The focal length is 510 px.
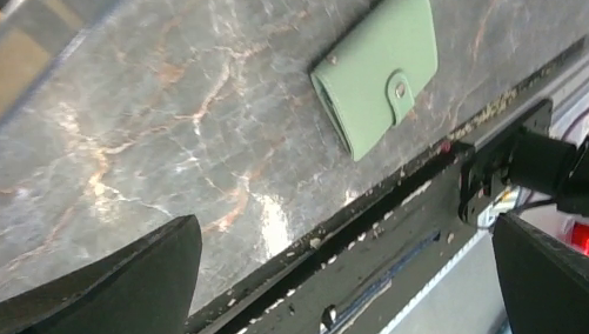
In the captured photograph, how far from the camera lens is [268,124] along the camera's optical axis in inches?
11.53

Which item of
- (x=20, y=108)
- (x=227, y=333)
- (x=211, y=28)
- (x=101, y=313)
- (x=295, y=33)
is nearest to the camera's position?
(x=101, y=313)

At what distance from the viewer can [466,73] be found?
43.2 cm

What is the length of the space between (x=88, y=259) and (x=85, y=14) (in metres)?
0.108

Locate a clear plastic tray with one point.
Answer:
(24, 18)

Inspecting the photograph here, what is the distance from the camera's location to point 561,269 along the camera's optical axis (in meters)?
0.095

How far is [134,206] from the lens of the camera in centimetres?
25.0

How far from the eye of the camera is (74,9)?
0.680 ft

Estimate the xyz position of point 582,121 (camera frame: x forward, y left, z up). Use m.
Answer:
(0.720, -0.433, 0.068)

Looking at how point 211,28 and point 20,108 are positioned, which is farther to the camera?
point 211,28

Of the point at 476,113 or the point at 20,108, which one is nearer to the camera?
the point at 20,108

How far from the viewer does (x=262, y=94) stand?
284mm

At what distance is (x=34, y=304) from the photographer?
8.8 centimetres

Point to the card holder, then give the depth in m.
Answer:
[377, 68], 0.322 m

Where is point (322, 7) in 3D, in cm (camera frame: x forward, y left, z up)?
(29.5, -1.7, 9.3)

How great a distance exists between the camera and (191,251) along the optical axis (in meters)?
0.142

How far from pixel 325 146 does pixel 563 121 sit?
18.64 inches

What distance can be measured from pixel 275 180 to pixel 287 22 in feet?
0.302

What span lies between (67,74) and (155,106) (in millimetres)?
41
